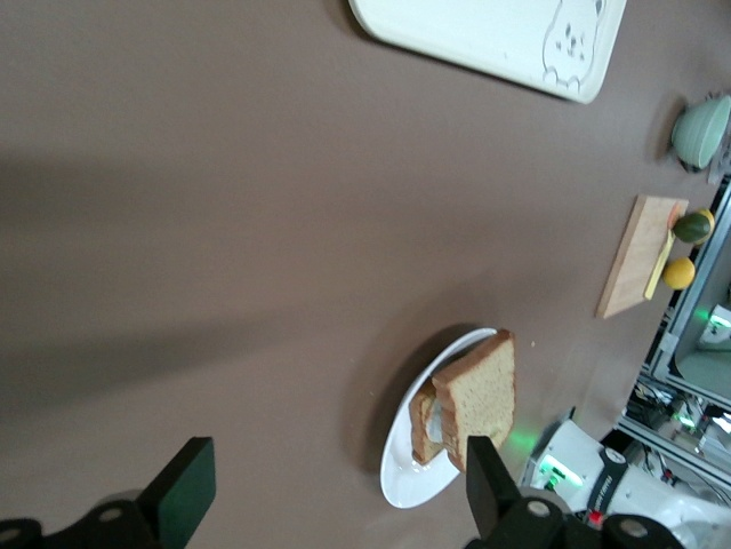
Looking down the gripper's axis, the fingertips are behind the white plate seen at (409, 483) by 32.4cm.
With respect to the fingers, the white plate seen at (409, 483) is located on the right.
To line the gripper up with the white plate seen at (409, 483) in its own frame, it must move 20.0cm down.
